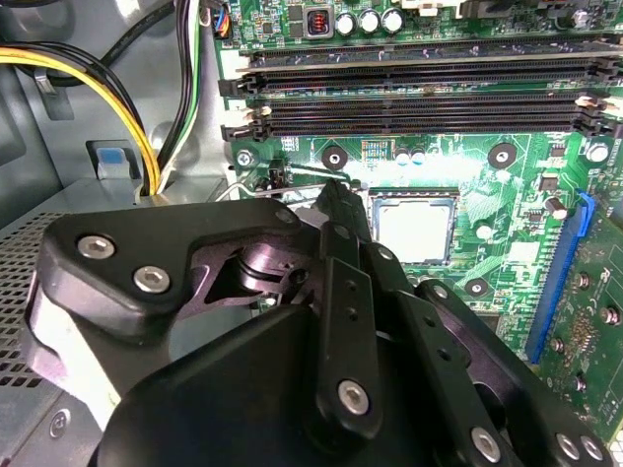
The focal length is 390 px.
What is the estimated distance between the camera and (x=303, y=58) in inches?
5.82

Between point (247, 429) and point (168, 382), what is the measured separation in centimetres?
1.4

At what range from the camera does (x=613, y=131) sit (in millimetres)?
145

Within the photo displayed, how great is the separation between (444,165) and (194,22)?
12.3 centimetres

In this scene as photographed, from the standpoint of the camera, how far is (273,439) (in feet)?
0.20

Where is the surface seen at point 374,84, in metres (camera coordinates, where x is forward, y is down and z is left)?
(0.161, -0.062, -0.026)

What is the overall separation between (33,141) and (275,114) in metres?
0.14

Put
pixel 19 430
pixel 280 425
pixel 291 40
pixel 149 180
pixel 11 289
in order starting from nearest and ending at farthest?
pixel 280 425 < pixel 19 430 < pixel 11 289 < pixel 291 40 < pixel 149 180

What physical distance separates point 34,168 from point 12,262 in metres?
0.08

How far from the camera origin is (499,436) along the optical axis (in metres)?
0.07

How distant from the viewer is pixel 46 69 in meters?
0.18

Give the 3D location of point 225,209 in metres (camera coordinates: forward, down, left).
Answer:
(0.106, -0.007, 0.023)

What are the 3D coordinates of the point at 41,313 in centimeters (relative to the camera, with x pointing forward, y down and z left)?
(7.3, 1.5, 5.1)

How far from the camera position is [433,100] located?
162 millimetres

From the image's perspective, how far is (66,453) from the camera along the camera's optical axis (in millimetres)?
95

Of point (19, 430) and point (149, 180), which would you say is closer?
point (19, 430)

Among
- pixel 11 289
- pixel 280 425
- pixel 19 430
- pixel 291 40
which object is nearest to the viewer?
pixel 280 425

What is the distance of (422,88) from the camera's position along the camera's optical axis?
0.529 ft

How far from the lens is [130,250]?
0.08m

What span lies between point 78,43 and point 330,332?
0.613 ft

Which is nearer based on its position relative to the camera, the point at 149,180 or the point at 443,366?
the point at 443,366

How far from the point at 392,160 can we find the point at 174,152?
3.98 inches

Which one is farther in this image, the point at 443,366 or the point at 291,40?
the point at 291,40
